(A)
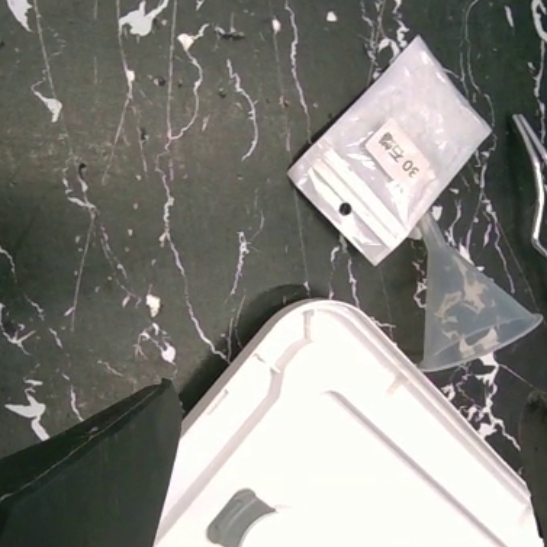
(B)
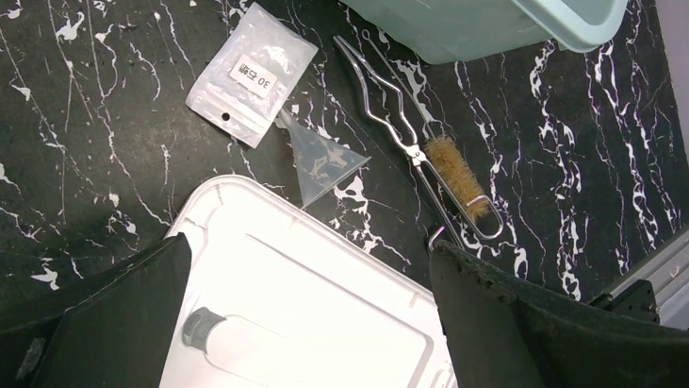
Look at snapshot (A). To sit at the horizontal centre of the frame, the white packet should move left.
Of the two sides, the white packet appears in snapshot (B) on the left.
